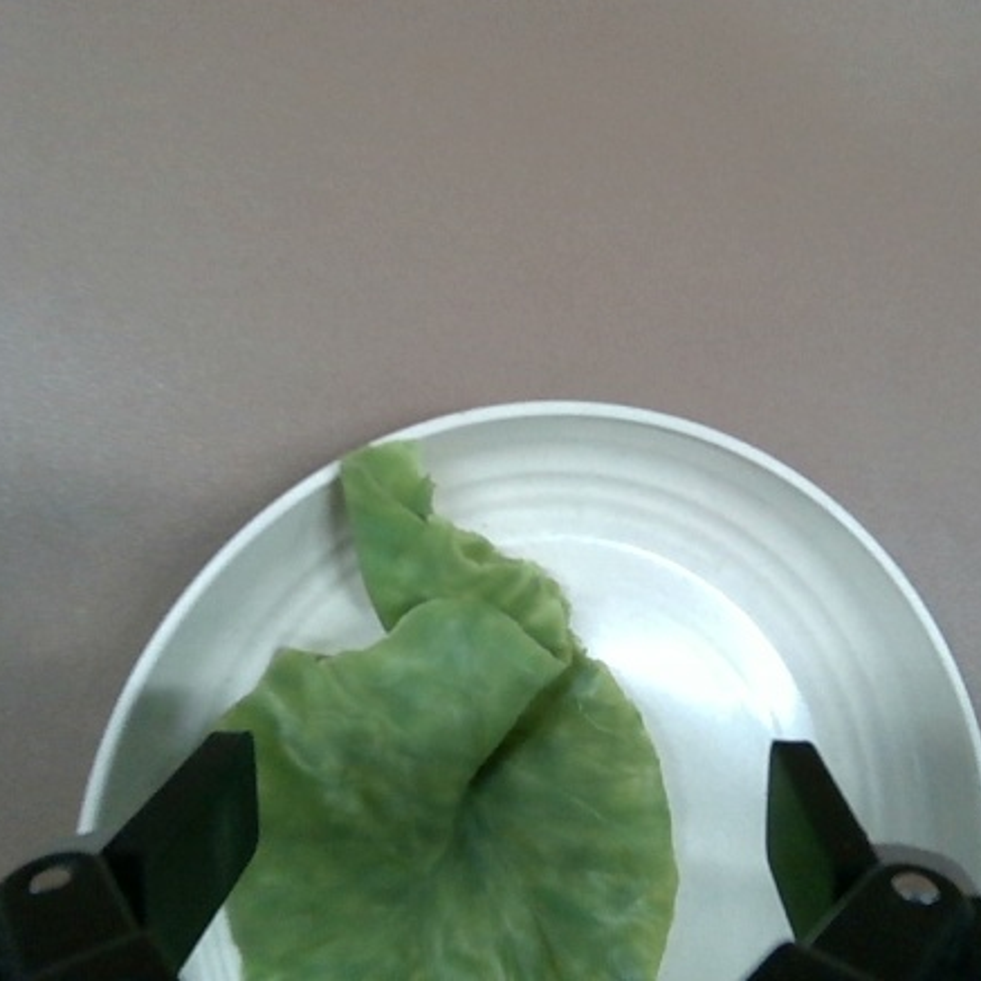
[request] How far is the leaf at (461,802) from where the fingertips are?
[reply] Measured from the fingertips, the leaf at (461,802) is 3.2 cm away.
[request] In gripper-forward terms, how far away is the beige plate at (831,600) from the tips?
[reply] Measured along the approach axis, the fingertips are short of the beige plate at (831,600) by 4.8 cm.
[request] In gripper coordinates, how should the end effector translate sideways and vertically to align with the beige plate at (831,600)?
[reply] Aligning the claw with the beige plate at (831,600) in the gripper's frame takes 7.4 cm to the right and 2.2 cm up.
